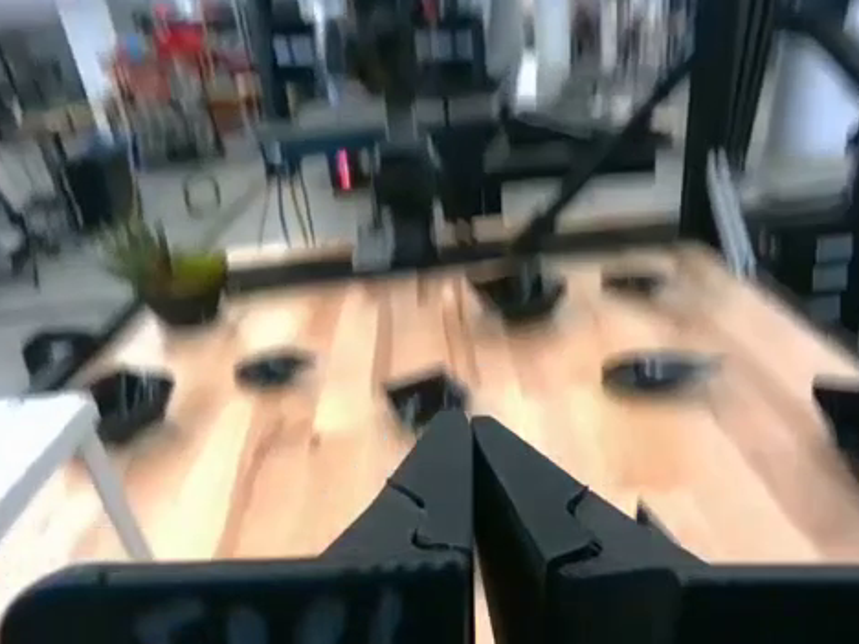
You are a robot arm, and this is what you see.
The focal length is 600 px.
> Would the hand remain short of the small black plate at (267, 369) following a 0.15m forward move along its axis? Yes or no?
Yes.
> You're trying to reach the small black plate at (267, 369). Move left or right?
left
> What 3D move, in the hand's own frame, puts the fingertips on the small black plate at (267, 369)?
Left 0.142m / down 0.143m / forward 0.365m.
